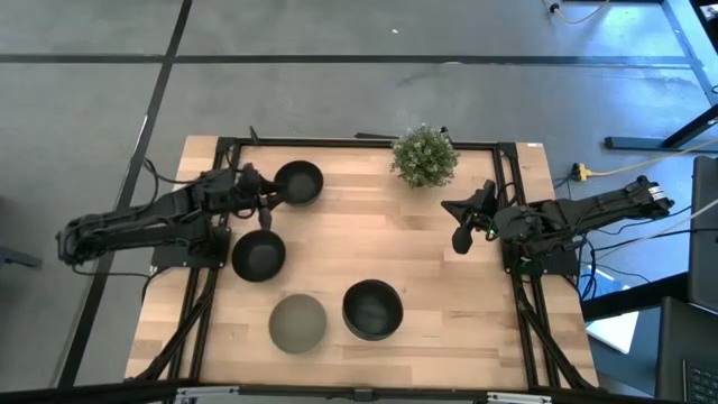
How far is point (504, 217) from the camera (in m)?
0.699
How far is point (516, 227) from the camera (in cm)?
68.3
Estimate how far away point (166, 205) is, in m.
0.778
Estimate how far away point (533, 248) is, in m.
0.913
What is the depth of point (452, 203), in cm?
85.2
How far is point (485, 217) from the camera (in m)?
0.735
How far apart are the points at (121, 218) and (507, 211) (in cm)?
79.7
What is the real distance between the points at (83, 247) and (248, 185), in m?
0.364
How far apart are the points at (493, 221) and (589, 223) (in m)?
0.273
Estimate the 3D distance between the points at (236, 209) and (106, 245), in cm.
29.7
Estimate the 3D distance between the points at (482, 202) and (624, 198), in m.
0.286
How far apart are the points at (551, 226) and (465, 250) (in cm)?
18.0
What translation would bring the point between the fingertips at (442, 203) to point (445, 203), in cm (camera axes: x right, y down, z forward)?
0.6, 0.0, -0.8
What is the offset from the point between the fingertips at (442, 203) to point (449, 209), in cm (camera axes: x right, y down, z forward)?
1.1, 1.3, -2.1
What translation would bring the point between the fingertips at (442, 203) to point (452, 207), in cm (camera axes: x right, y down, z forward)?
1.8, 0.8, -2.6
